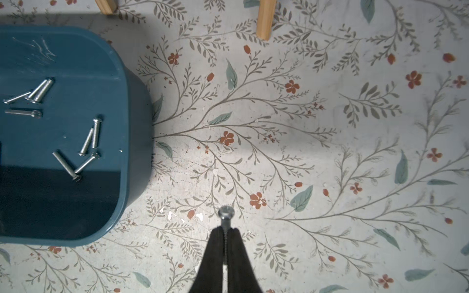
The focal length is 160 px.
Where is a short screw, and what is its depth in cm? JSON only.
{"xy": [96, 119], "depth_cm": 19.3}
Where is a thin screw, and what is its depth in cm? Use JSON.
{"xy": [82, 153], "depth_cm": 19.5}
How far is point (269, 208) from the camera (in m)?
0.192
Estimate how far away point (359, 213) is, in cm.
18.7
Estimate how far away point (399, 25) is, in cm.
18.2
